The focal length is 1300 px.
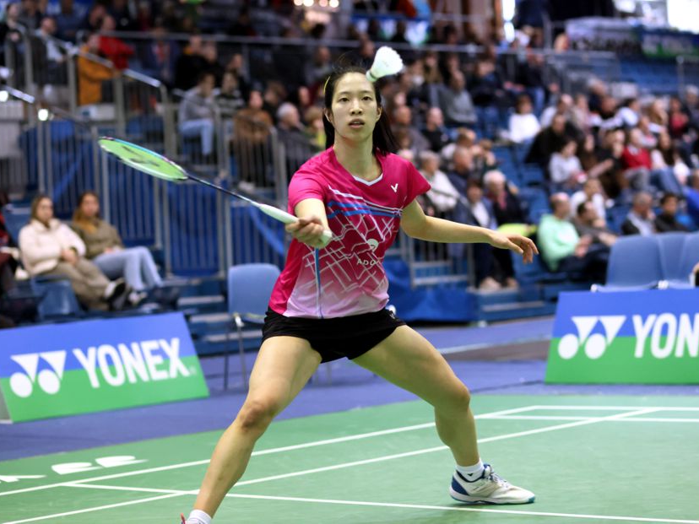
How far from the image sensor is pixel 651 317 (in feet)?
34.2

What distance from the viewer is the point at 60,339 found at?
10110 mm

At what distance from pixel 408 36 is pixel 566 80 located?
341 centimetres

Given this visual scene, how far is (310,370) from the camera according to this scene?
5.18m

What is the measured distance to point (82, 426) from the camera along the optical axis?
9.55m

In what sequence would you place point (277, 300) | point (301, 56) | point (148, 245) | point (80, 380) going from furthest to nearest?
1. point (301, 56)
2. point (148, 245)
3. point (80, 380)
4. point (277, 300)

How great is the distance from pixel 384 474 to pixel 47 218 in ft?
22.4

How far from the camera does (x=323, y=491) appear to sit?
6.40 meters

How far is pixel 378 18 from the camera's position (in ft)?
75.2

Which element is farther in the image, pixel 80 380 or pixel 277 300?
pixel 80 380

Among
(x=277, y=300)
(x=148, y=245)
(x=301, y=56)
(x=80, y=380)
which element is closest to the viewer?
(x=277, y=300)

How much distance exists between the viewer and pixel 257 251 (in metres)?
15.5

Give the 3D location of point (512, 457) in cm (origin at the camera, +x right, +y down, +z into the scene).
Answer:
(91, 109, 726)

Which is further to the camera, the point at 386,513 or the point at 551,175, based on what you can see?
the point at 551,175

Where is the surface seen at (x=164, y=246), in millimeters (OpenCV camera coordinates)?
(-2129, -175, 14930)

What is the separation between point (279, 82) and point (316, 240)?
1440 centimetres

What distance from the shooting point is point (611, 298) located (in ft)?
35.1

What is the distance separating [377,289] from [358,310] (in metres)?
0.14

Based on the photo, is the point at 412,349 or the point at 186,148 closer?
the point at 412,349

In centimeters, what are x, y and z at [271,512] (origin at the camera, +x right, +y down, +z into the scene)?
(-35, 113, 588)

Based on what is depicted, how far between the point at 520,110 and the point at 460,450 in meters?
15.8

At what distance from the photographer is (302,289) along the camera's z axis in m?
5.21

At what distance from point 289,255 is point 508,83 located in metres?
17.8
